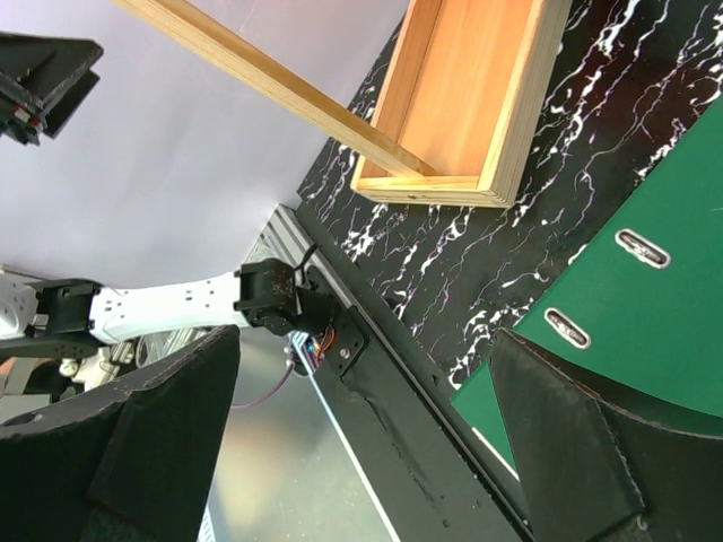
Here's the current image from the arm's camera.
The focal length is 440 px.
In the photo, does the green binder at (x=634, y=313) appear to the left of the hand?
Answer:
no
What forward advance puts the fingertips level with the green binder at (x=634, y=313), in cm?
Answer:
roughly 10.3 centimeters
